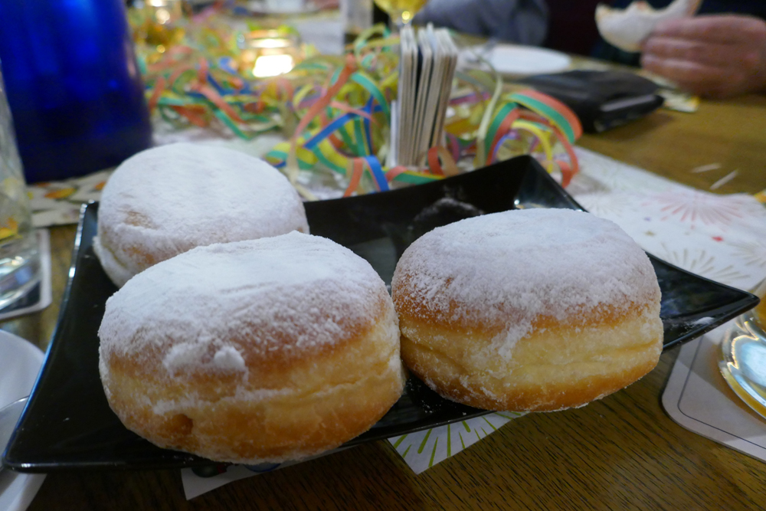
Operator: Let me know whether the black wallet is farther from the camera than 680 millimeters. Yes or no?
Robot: No
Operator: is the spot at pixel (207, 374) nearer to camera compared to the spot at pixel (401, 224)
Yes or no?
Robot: Yes
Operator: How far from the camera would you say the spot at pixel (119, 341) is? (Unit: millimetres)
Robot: ~216 millimeters
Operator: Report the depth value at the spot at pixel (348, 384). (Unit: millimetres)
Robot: ~215 millimeters
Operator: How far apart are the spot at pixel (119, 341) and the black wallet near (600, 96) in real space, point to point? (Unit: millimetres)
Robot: ~462 millimeters
